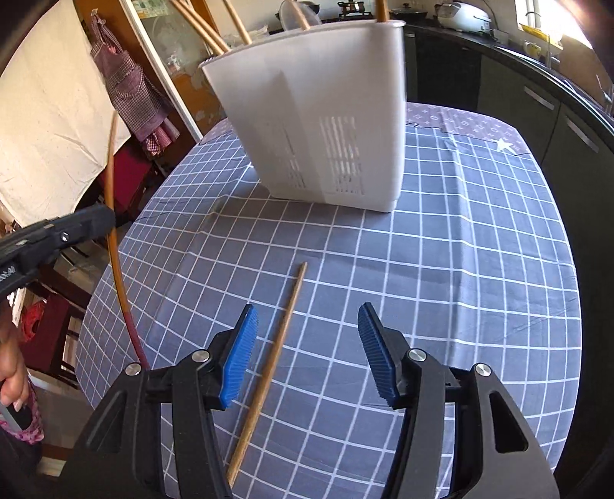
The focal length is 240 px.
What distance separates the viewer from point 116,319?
218mm

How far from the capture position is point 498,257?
0.15 m

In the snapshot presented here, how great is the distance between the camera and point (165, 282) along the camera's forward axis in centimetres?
22.6

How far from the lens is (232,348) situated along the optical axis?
83 millimetres

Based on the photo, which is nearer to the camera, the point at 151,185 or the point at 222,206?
the point at 222,206

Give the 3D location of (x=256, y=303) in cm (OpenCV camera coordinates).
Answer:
(-3.9, 4.1, 18.6)

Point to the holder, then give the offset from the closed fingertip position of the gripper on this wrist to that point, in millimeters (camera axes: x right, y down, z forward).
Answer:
(326, 114), offset (13, -126, 5)

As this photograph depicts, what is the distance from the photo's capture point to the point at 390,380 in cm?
6.7

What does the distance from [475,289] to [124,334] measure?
1.146 ft

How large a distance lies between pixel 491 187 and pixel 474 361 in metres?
0.18

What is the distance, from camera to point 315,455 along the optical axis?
11.4cm

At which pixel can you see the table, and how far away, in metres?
[479,268], 0.151 metres

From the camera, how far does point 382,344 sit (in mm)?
83

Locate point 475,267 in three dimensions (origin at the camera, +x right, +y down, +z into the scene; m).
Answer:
(0.136, 0.011, 0.153)

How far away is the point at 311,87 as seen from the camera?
118 millimetres

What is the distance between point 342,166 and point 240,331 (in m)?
0.14

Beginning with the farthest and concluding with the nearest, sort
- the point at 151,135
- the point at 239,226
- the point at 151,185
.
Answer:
the point at 151,185
the point at 151,135
the point at 239,226

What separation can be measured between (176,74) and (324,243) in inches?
52.20
